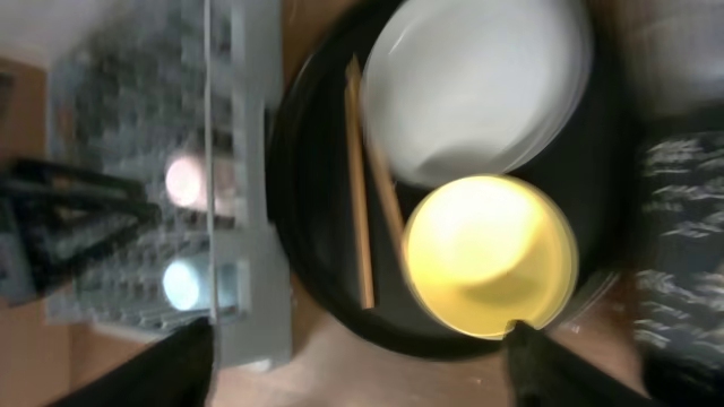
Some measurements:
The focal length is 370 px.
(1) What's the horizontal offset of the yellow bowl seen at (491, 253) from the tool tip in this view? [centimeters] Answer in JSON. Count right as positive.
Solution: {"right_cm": 11.1}
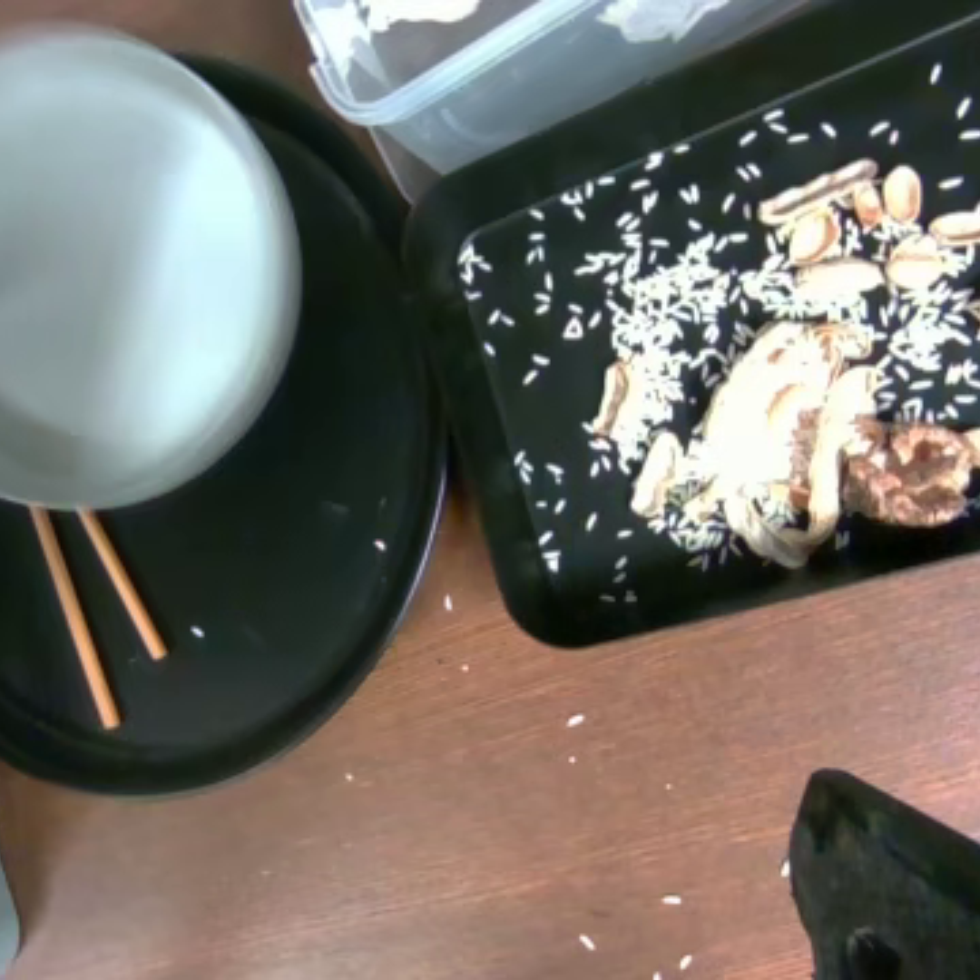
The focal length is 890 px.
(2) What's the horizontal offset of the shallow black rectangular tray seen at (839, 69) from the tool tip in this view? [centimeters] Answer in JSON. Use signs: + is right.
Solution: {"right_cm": 17.1}
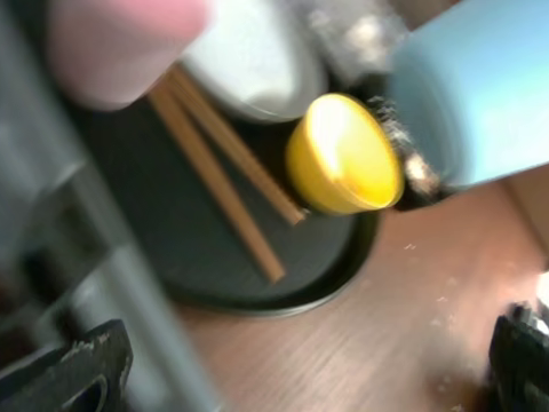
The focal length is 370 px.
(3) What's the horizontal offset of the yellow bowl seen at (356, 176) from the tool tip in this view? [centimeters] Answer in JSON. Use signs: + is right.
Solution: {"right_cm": 4.6}
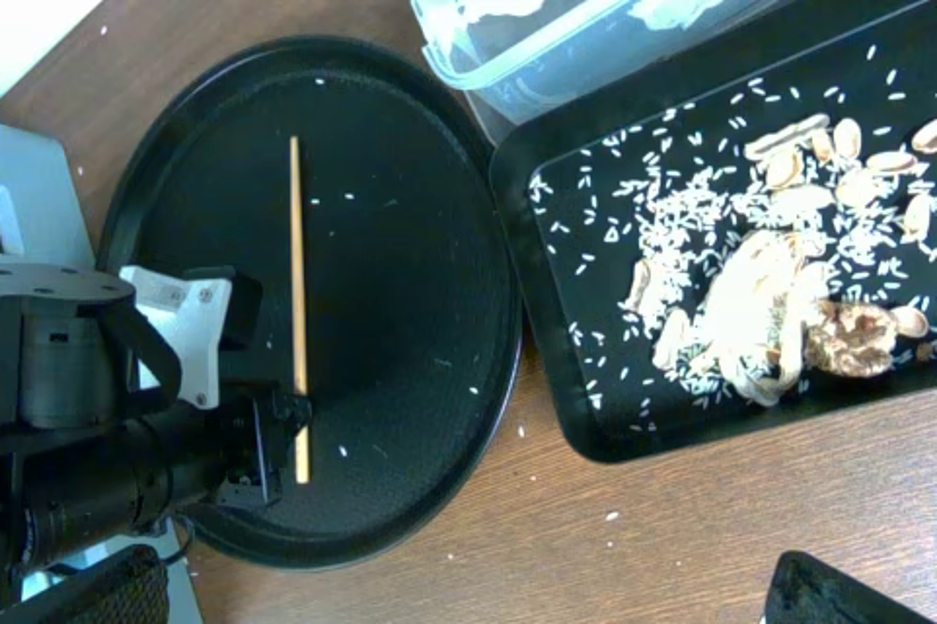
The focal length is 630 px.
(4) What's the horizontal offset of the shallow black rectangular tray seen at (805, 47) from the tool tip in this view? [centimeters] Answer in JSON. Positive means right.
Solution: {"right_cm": 17.2}
